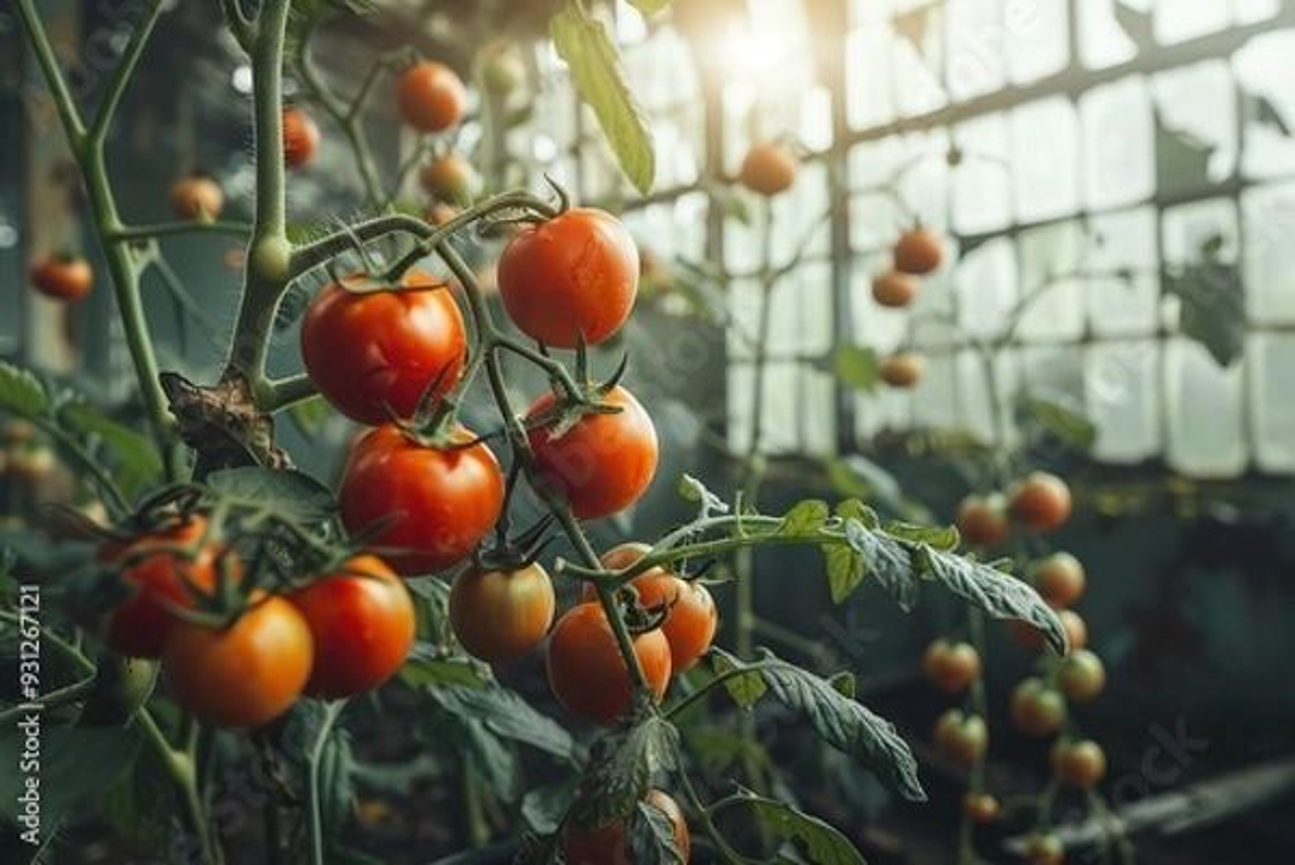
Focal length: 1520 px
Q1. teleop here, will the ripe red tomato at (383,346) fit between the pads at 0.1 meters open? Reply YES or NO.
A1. YES

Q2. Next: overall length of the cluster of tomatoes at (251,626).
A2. 0.097 meters

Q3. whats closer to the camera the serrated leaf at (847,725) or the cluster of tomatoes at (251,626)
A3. The cluster of tomatoes

